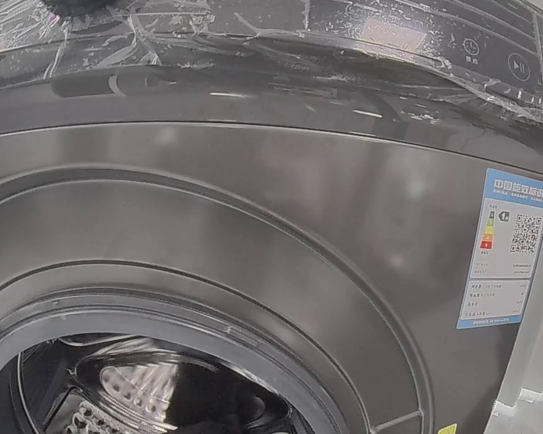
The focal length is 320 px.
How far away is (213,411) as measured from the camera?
1.705 ft

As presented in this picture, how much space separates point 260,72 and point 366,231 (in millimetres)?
97

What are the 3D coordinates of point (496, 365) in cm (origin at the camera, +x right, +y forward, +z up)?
(17.3, 19.2, -11.3)

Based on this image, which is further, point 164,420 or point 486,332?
point 164,420

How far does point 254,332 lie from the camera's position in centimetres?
18.4

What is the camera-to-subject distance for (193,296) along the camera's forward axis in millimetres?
182

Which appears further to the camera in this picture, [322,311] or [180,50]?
[322,311]

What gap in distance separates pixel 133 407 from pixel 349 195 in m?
0.565

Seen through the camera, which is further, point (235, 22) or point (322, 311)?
point (322, 311)

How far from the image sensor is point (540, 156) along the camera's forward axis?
17.0 centimetres

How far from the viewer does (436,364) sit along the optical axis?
7.39 inches

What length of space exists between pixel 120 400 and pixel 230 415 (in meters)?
0.201

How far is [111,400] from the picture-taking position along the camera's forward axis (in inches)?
19.85

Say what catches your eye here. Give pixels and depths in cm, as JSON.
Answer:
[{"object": "washing machine", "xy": [173, 184], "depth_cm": 16.5}]

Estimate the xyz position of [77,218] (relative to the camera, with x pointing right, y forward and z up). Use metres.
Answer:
(-0.104, 0.169, 0.003)

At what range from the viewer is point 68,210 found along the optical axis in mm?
168

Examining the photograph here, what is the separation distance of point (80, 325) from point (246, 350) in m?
0.100

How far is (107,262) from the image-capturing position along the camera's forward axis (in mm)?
176
